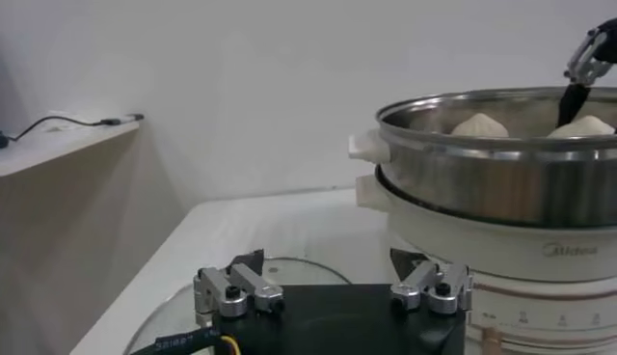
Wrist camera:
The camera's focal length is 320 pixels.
Can you tell how far the steamer at 502,182 is from the camera (m)? About 0.243 meters
What's the depth of point 233,72 in this frame (m)? About 0.657 meters
Between point 302,113 and the steamer at 502,182, how far is it (m)? About 0.493 meters
Ranking point 390,307 and point 468,180 by distance from the camera, which comes out farther? Point 468,180
From the camera's point of view, which is nearer: point 116,295 or point 280,123? Point 280,123
How far away from the viewer does point 489,109 sit (m)? About 0.457 meters
How far away from the viewer does point 302,113 sit (m)? About 0.684 meters
